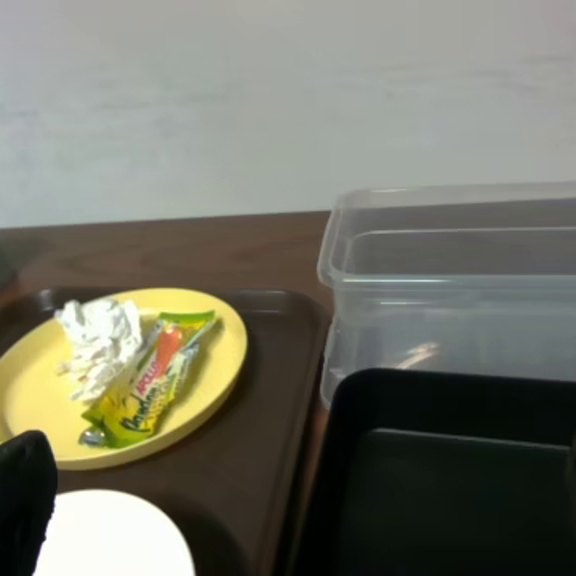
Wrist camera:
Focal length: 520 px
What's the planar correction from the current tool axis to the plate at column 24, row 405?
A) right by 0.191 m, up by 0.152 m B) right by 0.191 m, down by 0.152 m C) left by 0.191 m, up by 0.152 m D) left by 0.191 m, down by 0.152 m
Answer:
D
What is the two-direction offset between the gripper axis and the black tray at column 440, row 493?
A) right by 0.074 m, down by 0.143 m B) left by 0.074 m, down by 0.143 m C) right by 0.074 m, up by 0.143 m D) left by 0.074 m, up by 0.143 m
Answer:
A
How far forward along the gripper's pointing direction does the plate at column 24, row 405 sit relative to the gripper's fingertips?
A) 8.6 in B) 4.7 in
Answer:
A
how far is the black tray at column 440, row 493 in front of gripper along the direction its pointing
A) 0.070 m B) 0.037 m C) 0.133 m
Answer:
C
